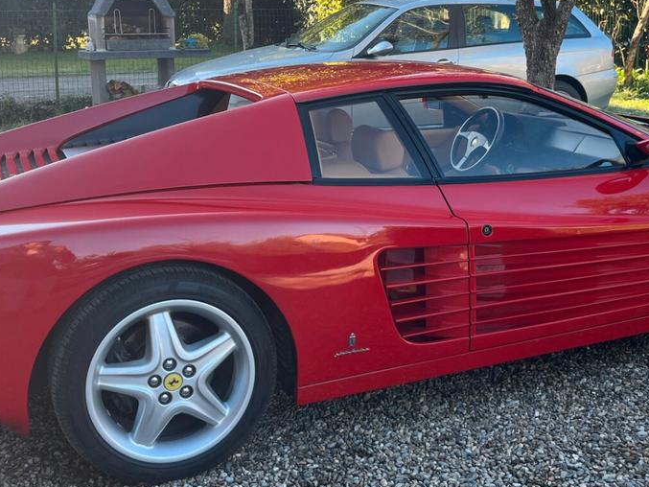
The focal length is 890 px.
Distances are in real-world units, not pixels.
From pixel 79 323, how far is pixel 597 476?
172 cm

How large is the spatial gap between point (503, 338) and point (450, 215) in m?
0.54

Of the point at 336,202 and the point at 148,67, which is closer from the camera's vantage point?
the point at 336,202

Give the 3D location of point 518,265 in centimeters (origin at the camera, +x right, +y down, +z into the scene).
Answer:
(73, 8, 329)

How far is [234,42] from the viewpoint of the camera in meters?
14.2

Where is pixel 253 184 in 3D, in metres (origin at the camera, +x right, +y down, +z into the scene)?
(-0.24, -0.20, 3.03)

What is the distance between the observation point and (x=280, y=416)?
11.3 ft

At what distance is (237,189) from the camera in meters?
3.00

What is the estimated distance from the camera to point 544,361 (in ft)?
12.5

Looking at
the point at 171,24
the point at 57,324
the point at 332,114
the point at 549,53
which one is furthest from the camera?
the point at 171,24

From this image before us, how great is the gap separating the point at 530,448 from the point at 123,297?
1.48 m

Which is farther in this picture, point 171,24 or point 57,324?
point 171,24

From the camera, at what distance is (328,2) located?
15.9m

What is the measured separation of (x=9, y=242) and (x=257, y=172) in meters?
0.82

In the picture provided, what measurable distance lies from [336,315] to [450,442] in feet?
2.09

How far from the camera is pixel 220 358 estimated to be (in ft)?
9.59

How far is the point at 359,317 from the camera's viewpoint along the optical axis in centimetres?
307

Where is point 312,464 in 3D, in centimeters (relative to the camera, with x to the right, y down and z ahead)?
(-4, 75, 308)

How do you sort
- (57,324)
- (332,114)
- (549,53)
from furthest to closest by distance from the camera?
(549,53) > (332,114) > (57,324)

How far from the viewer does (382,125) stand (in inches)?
131

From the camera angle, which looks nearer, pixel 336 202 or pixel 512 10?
pixel 336 202

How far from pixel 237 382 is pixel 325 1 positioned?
13871 millimetres

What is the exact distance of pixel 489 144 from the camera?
3.52 m
